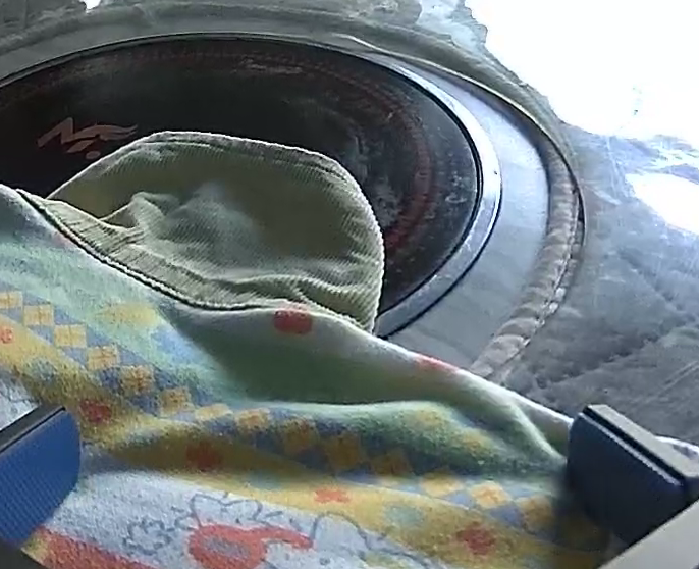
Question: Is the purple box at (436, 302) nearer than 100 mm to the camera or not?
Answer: I can't answer that: there isn't a purple box in the photo.

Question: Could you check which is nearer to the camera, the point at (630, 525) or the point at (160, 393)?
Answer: Should be the point at (630, 525).

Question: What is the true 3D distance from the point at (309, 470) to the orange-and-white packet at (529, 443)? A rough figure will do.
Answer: This image doesn't seem to have an orange-and-white packet in it.

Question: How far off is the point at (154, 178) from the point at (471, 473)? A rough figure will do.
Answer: Estimated: 136 mm.

